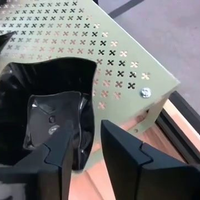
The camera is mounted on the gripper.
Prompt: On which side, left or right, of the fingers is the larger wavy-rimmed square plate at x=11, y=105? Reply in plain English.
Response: Left!

